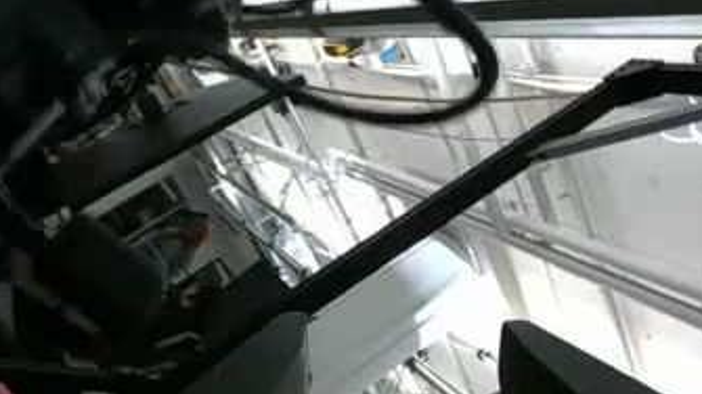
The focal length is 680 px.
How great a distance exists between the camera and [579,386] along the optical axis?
80 millimetres

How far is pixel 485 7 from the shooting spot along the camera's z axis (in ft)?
7.055

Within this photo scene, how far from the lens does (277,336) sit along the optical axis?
0.310 ft

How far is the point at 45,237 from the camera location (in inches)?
8.38

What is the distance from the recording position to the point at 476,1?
215.3 centimetres

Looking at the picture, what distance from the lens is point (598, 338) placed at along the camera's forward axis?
3.667m
